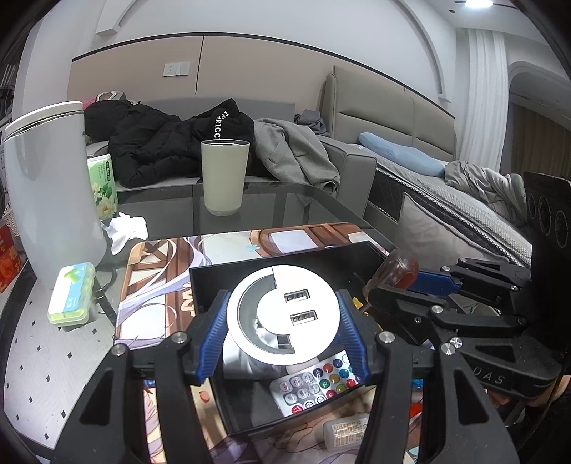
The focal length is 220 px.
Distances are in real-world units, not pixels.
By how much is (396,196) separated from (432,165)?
684 mm

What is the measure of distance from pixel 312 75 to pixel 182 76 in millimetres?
881

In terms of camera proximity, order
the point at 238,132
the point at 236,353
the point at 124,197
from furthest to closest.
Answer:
the point at 238,132 > the point at 124,197 > the point at 236,353

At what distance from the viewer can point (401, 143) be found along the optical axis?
1.56m

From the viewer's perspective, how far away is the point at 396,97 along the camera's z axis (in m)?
1.38

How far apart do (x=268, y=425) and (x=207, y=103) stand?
4.747 ft

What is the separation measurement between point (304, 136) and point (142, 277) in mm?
865

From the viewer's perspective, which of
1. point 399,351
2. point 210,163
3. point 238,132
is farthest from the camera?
point 238,132

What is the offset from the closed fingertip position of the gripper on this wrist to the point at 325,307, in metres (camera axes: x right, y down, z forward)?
(0.021, 0.001, -0.024)

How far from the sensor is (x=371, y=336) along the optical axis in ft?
0.25

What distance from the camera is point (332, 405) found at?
93mm

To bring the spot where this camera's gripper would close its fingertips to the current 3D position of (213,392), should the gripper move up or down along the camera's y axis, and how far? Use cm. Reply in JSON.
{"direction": "down", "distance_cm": 3.7}

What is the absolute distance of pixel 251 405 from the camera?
128 millimetres

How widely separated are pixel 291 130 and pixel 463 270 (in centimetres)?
87.8

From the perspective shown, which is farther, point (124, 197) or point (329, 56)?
point (329, 56)

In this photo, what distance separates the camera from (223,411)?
0.234 feet

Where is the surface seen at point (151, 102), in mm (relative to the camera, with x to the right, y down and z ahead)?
(-801, -813, 960)

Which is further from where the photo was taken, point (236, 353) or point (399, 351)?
point (236, 353)

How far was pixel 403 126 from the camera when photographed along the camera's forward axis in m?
1.50

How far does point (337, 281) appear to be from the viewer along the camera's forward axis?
227mm

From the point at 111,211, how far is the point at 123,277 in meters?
0.19

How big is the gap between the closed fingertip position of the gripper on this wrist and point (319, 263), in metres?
0.08

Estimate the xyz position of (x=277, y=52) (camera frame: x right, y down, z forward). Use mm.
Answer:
(-48, -1233, 1077)

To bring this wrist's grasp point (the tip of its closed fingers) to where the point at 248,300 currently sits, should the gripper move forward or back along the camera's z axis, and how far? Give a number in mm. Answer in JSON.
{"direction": "back", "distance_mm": 20}

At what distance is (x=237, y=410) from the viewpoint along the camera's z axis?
0.400 feet

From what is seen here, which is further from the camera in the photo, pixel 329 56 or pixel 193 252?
pixel 329 56

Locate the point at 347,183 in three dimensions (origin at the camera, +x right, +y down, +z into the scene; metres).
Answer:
(0.275, -0.233, 0.913)
